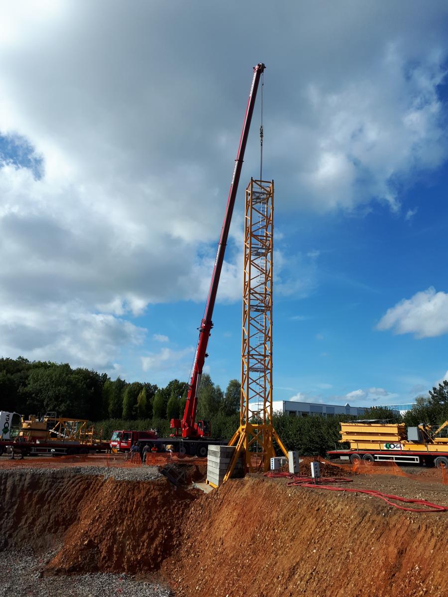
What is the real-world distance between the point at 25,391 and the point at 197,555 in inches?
2619

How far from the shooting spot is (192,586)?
12.9 m

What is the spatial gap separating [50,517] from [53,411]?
5922 centimetres

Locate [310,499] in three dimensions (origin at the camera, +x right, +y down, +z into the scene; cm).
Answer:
(239, 554, 1145)

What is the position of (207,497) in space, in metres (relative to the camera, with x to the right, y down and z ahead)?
(-0.71, 8.48, 17.73)

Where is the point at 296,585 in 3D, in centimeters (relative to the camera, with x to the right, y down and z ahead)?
(159, 627, 909)

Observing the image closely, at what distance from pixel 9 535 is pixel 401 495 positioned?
15439 mm

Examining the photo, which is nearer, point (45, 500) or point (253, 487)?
point (253, 487)

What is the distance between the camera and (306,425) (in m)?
42.6

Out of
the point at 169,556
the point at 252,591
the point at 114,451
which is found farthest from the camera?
the point at 114,451

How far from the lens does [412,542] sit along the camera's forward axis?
25.3ft

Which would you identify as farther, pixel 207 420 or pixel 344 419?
pixel 207 420

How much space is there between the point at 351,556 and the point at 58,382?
2850 inches

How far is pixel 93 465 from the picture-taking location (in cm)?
2375

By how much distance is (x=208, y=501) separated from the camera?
56.5 ft

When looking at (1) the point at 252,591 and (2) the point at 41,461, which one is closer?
(1) the point at 252,591

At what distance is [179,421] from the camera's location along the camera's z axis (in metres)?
32.3

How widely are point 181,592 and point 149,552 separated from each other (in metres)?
3.11

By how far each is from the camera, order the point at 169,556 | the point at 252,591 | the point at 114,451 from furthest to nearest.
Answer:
the point at 114,451, the point at 169,556, the point at 252,591

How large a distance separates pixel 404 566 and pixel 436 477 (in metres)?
16.8

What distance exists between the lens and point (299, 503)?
11734 mm

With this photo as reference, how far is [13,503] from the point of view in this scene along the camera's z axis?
18.3 m

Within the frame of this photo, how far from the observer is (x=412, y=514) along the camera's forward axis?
28.3 feet
